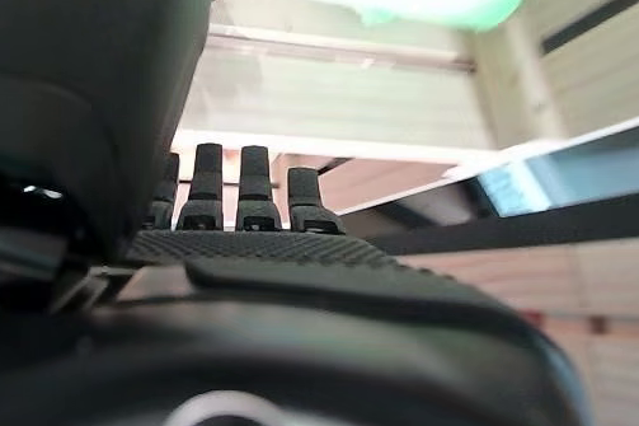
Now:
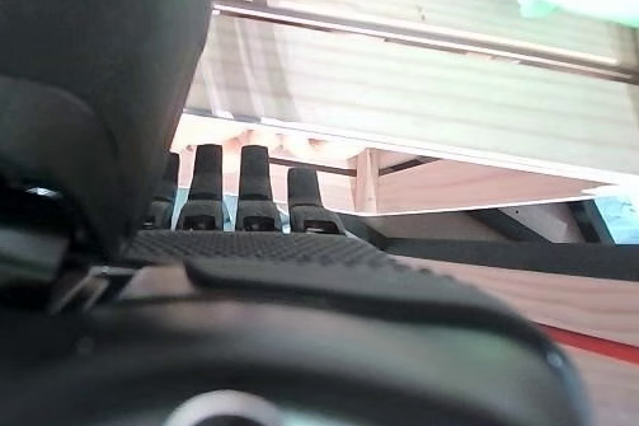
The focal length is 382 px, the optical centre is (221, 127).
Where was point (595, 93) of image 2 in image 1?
[437, 85]
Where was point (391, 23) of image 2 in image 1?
[265, 36]
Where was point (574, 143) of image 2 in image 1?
[424, 127]
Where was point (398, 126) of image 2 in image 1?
[277, 126]
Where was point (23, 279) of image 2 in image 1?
on the gripper
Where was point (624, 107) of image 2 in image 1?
[462, 94]
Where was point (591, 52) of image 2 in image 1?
[432, 51]
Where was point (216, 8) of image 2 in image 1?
hidden
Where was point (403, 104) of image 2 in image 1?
[280, 106]
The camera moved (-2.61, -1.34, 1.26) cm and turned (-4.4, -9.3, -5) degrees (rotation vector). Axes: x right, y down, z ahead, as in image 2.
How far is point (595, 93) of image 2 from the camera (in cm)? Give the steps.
In image 1: (437, 85)
Lens distortion: small
Without the rotation = (437, 85) rotated by (4.4, 9.3, 5) degrees = (536, 73)
Shift in x = 536 - 595 = -59 px
Pixels from centre = 536 - 221 = 315 px
Depth = (focal length * move right - pixels from centre * move ahead) / shift = (382 * (-2.61) - 315 * 1.26) / (-59) = (-997.02 - 396.9) / (-59) = -1393.92 / (-59) = 23.6 cm
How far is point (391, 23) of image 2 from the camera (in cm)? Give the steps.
In image 1: (265, 36)
Lens distortion: small
Without the rotation = (265, 36) rotated by (4.4, 9.3, 5) degrees = (341, 8)
Shift in x = 341 - 391 = -50 px
Pixels from centre = 341 - 221 = 120 px
Depth = (focal length * move right - pixels from centre * move ahead) / shift = (382 * (-2.61) - 120 * 1.26) / (-50) = (-997.02 - 151.2) / (-50) = -1148.22 / (-50) = 23.0 cm
